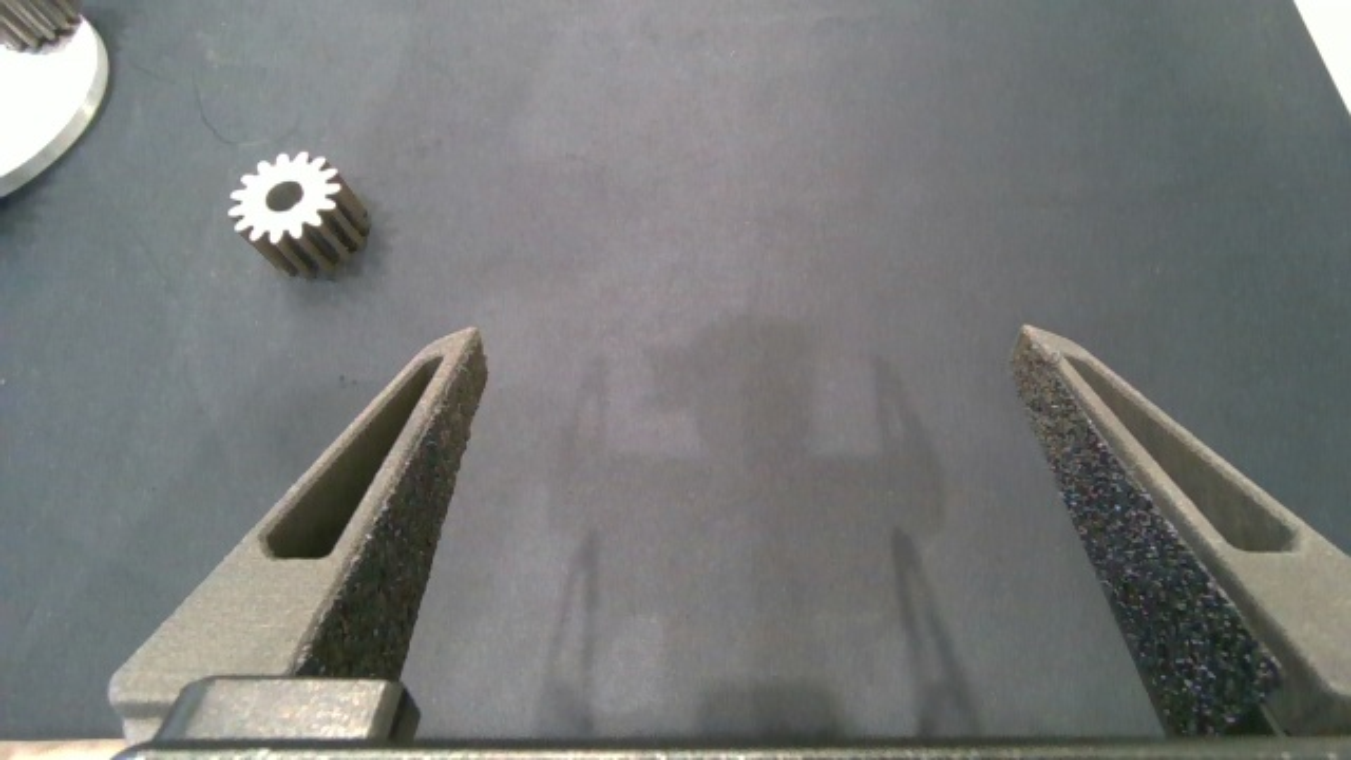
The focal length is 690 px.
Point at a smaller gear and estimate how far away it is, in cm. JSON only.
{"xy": [298, 210], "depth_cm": 25.5}
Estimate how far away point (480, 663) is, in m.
0.214
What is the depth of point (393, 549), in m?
0.085
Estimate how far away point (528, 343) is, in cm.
25.7
